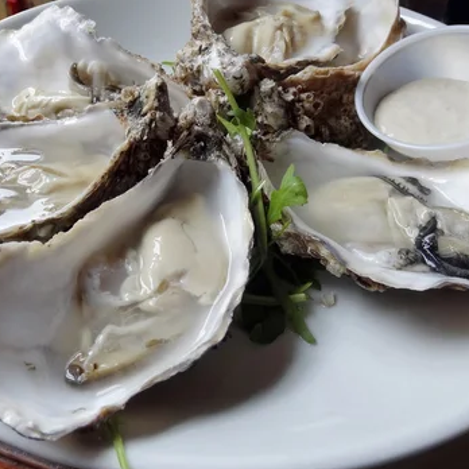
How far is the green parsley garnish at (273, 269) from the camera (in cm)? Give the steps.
Endpoints: (221, 73), (251, 339)
True span ≈ 9.0 cm
Span in pixels = √((251 - 221)² + (339 - 73)²) = 268 px
Focal length ≈ 550 px
Distance = focal length × true span / span in pixels = 550 × 9.0 / 268 = 18.5 cm
